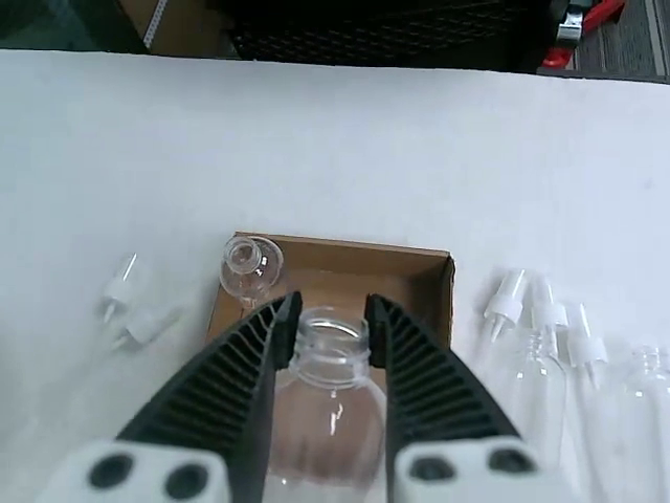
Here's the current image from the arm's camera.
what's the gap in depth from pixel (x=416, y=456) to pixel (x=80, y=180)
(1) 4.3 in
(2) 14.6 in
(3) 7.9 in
2
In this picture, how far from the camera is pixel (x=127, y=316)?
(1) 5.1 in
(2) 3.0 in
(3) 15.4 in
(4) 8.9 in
3
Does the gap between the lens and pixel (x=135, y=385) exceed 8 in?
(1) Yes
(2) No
1
